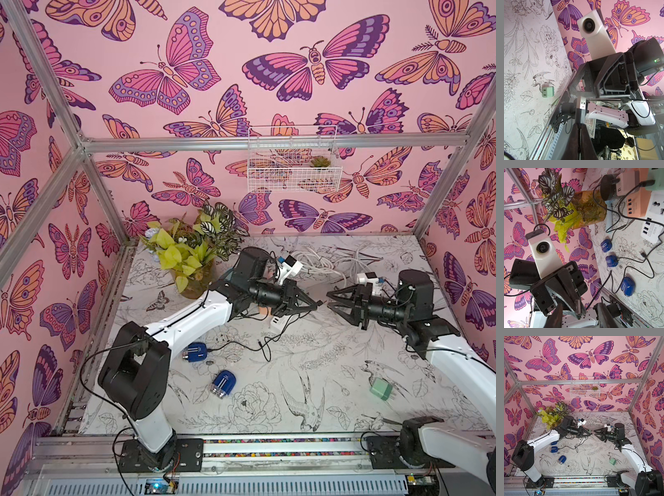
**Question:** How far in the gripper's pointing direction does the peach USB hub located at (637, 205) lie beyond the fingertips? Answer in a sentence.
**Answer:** The fingertips would come level with the peach USB hub located at (637, 205) after a forward move of 21.2 centimeters.

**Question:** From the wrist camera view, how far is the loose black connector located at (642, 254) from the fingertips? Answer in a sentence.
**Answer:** The separation between the fingertips and the loose black connector located at (642, 254) measures 29.3 centimeters.

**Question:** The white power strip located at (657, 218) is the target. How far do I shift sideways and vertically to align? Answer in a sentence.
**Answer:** Aligning the claw with the white power strip located at (657, 218) in the end effector's frame takes 16.3 centimeters right and 5.8 centimeters up.

